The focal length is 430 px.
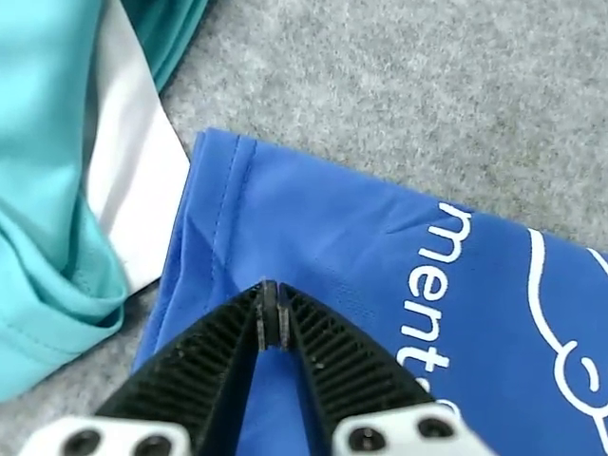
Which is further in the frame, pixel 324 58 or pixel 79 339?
pixel 324 58

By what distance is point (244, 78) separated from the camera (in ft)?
0.498

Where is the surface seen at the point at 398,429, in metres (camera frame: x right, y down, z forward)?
(0.018, 0.035, 0.074)

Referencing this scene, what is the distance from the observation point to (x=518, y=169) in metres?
0.159

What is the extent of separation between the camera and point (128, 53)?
130 millimetres

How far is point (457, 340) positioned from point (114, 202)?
4.68 inches

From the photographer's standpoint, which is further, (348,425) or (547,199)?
(547,199)

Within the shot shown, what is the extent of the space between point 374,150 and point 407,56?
38mm

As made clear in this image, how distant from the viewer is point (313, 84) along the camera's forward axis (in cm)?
15.4

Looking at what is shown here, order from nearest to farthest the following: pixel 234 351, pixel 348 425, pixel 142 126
1. pixel 348 425
2. pixel 234 351
3. pixel 142 126

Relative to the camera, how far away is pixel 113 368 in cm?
13.8

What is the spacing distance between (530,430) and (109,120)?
165mm

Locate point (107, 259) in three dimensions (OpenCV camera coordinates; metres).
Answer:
(-0.055, 0.011, 0.130)

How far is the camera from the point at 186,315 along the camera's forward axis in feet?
0.438

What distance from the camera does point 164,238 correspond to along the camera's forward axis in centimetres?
14.1

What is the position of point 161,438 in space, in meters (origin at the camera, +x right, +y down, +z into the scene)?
(-0.022, 0.036, 0.073)

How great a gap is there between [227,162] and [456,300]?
88 mm

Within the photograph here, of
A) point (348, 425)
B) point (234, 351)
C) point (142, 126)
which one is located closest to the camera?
point (348, 425)

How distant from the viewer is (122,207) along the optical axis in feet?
0.454

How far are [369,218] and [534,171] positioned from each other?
6.8 cm

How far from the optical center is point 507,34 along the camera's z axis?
0.539 ft

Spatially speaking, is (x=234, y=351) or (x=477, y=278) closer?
(x=234, y=351)
